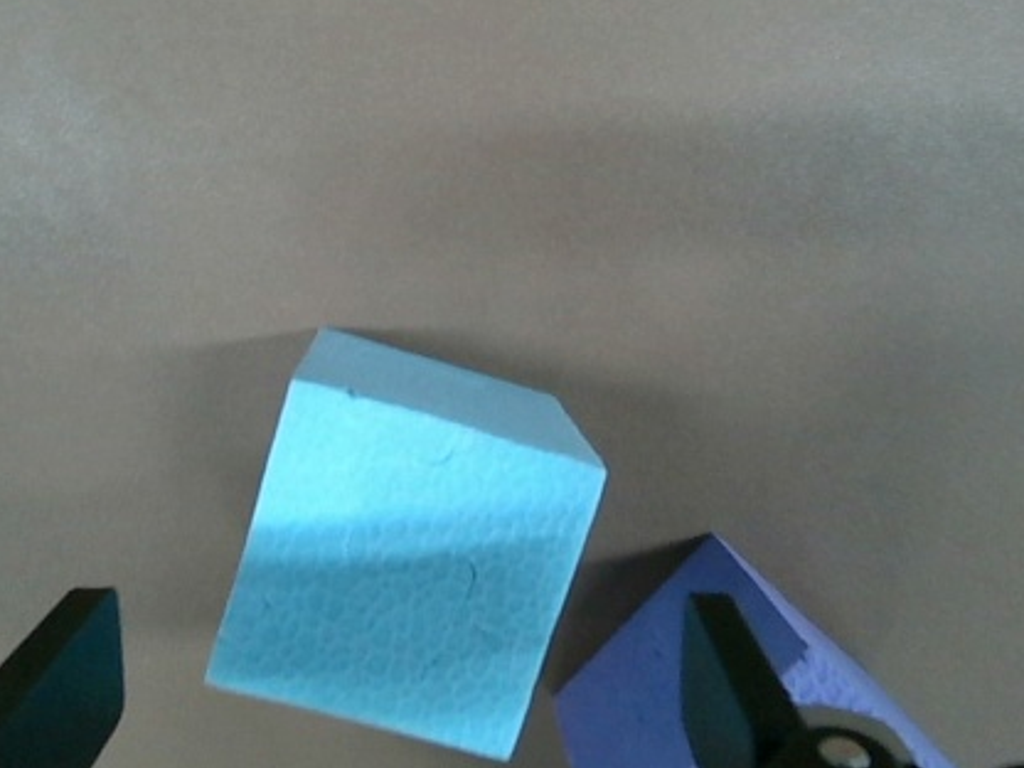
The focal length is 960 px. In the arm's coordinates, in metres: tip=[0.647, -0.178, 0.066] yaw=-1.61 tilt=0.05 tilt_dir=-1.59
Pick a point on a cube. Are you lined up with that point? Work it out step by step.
Cube: pixel (407, 547)
Going straight down, the gripper lands at: (401, 622)
Offset right in the image ~ 0.001 m
Offset up in the image ~ 0.014 m
Image right, in the arm's axes = (cos(yaw), sin(yaw)) = (cos(-1.61), sin(-1.61)) = (-0.039, -0.999)
Image up, in the arm's axes = (-sin(yaw), cos(yaw)) = (0.999, -0.039)
Move = offset right * image right + offset up * image up = 0.001 * (-0.039, -0.999) + 0.014 * (0.999, -0.039) = (0.014, -0.002) m
Goal = tip + move = (0.647, -0.178) + (0.014, -0.002) = (0.661, -0.180) m
Length of the move = sqrt(0.014**2 + (-0.002)**2) = 0.014 m
Lined up (within 0.02 m)? 0.014 < 0.02, so yes
